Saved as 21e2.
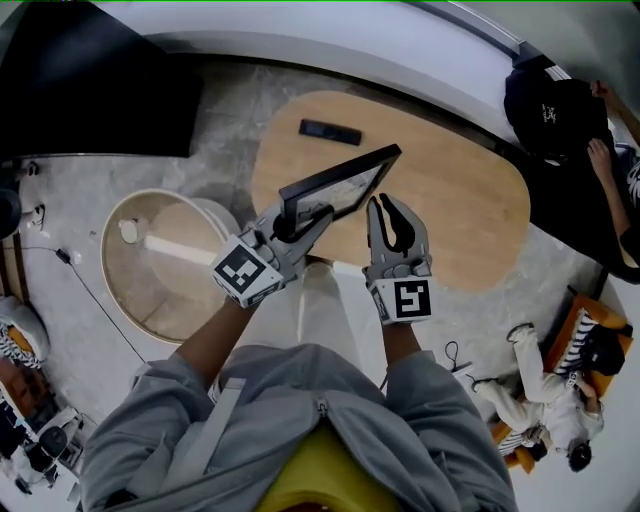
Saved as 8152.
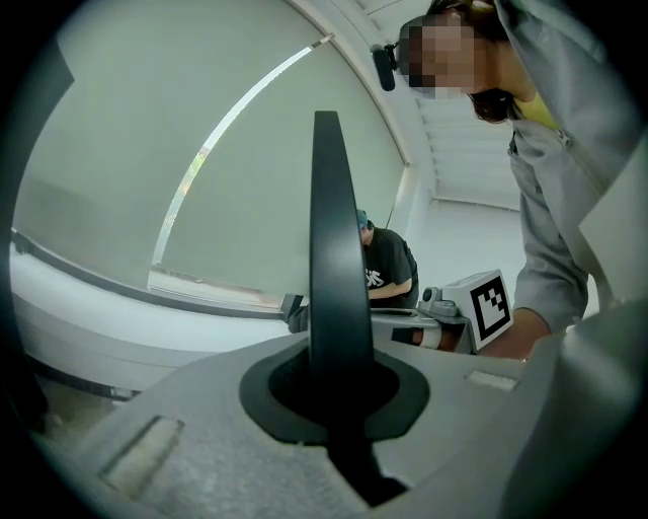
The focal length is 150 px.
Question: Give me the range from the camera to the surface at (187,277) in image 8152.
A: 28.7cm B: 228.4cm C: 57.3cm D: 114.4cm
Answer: C

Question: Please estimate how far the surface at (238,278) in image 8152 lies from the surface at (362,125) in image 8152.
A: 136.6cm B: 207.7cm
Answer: A

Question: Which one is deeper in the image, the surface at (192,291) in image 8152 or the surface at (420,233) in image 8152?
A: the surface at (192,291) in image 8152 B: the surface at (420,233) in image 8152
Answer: B

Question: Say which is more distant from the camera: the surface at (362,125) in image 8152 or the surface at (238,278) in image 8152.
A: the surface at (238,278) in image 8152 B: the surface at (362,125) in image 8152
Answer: B

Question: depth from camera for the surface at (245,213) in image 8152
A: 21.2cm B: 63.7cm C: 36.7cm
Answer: B

